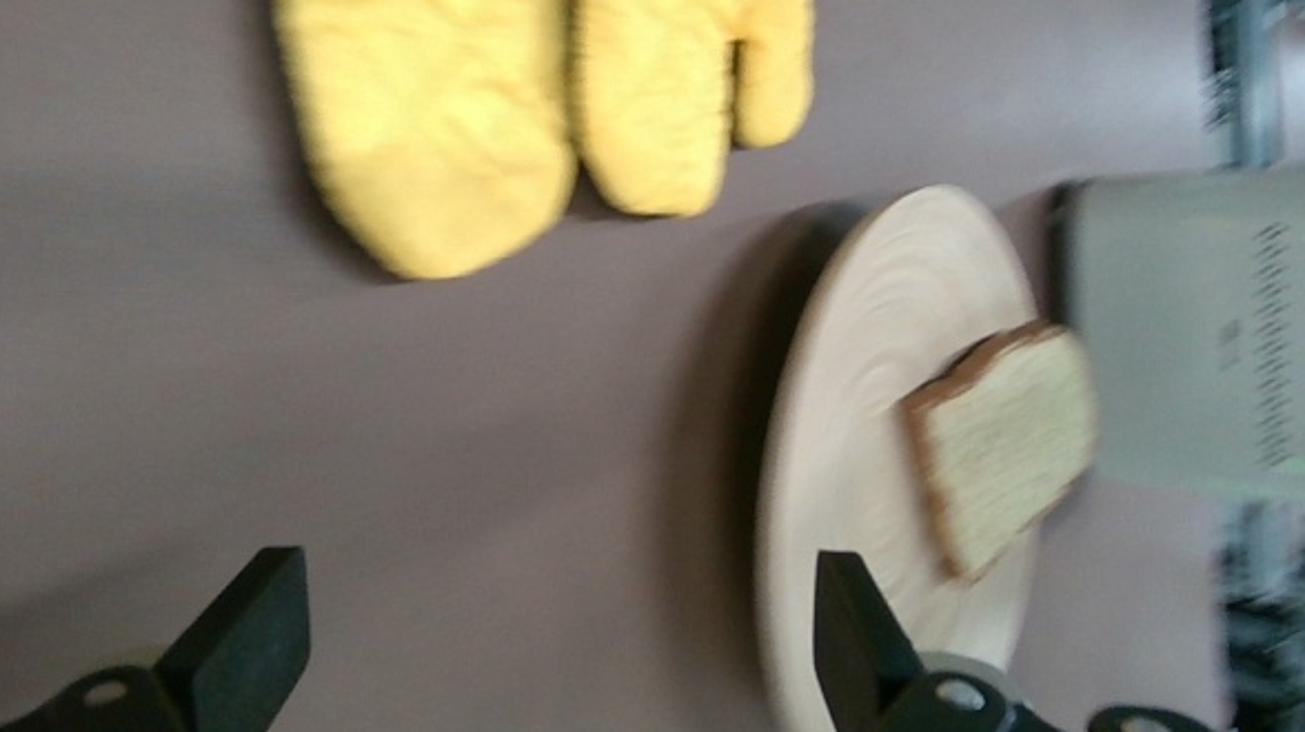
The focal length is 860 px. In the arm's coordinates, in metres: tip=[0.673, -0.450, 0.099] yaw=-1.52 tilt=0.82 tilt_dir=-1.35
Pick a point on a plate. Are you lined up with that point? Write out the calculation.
Plate: pixel (926, 278)
Going straight down, the gripper lands at: (308, 516)
Offset right in the image ≈ 0.326 m
Offset up in the image ≈ 0.069 m
Image right, in the arm's axes = (cos(yaw), sin(yaw)) = (cos(-1.52), sin(-1.52)) = (0.051, -0.999)
Image up, in the arm's axes = (-sin(yaw), cos(yaw)) = (0.999, 0.051)
Move = offset right × image right + offset up × image up = 0.326 × (0.051, -0.999) + 0.069 × (0.999, 0.051) = (0.086, -0.322) m
Target = tip + move = (0.673, -0.450) + (0.086, -0.322) = (0.759, -0.772) m
Length of the move = √(0.086² + (-0.322)²) = 0.333 m
Lined up (within 0.02 m)? 0.333 ≥ 0.02, so no
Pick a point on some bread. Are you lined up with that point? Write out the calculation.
Bread: pixel (1004, 427)
Going straight down, the gripper lands at: (308, 516)
Offset right in the image ≈ 0.382 m
Offset up in the image ≈ -0.014 m (as if seen from straight overhead; perspective puts the point's pixel above the landing spot)
Image right, in the arm's axes = (cos(yaw), sin(yaw)) = (cos(-1.52), sin(-1.52)) = (0.051, -0.999)
Image up, in the arm's axes = (-sin(yaw), cos(yaw)) = (0.999, 0.051)
Move = offset right × image right + offset up × image up = 0.382 × (0.051, -0.999) + (-0.014) × (0.999, 0.051) = (0.005, -0.382) m
Target = tip + move = (0.673, -0.450) + (0.005, -0.382) = (0.678, -0.832) m
Length of the move = √(0.005² + (-0.382)²) = 0.382 m
Lined up (within 0.02 m)? 0.382 ≥ 0.02, so no
